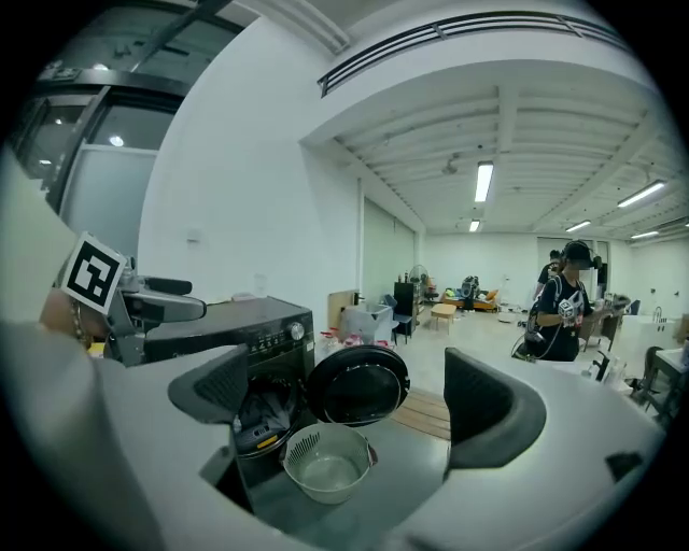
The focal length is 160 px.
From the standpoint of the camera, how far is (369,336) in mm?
1709

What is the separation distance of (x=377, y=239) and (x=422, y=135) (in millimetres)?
1976

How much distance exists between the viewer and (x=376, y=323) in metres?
1.739

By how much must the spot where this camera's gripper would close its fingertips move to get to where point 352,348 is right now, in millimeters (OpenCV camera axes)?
(43, 258, 526)

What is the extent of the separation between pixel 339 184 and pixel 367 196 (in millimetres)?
994

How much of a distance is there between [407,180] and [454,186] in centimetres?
93.8

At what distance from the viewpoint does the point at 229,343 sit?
40.1 centimetres

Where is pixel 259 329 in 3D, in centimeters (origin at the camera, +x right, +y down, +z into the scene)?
(-27.3, 18.7, 48.0)

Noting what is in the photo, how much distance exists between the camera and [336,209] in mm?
1988

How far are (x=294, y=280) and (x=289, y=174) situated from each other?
1.050 meters

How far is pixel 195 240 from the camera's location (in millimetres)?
878

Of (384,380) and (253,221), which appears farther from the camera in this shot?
(253,221)

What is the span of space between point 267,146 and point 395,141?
1.531m

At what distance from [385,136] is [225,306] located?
91.06 inches

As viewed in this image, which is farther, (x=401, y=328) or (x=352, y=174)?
(x=401, y=328)

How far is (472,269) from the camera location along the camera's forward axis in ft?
15.008

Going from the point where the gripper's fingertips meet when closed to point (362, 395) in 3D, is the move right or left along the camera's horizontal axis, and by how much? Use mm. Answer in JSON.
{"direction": "right", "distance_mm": 88}

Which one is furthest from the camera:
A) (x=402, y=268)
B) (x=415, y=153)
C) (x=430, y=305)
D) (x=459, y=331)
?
(x=430, y=305)

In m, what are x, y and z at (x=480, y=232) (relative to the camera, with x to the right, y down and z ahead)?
(4.579, -1.331, 4.416)

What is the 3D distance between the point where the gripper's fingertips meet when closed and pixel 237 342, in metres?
0.471

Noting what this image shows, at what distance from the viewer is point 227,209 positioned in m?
1.033

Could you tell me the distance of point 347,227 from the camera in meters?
2.178

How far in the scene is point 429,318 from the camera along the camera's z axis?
4067 mm

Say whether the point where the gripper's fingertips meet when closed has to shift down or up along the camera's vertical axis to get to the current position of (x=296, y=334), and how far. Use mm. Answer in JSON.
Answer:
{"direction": "down", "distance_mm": 180}

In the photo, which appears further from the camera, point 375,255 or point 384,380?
point 375,255

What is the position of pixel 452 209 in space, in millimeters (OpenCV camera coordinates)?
(2737, -1596, 3491)

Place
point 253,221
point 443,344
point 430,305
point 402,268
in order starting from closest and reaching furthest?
point 253,221
point 443,344
point 402,268
point 430,305
